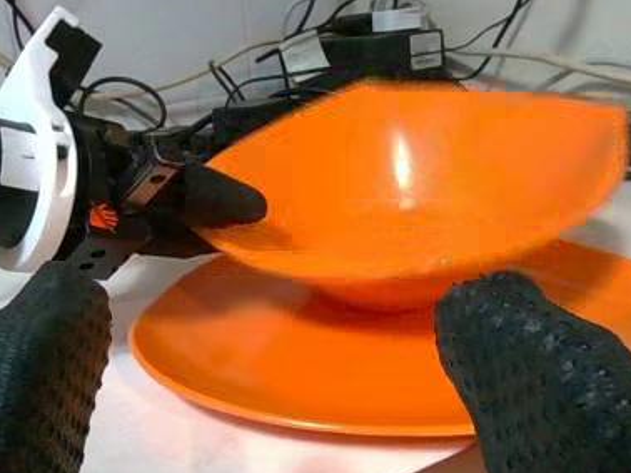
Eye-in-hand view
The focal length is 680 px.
Do you think the point at (284, 171) or the point at (62, 117) is closer to the camera?
The point at (62, 117)

What distance is the point at (12, 433) from the camera at?
About 61 millimeters

What's the distance to the point at (136, 415) from the camera position?
About 253 millimeters

the depth at the point at (157, 301)?
About 311 millimeters

depth from camera for the point at (30, 253)
About 238 millimeters

Camera distance of the point at (137, 408)?
About 256 millimeters

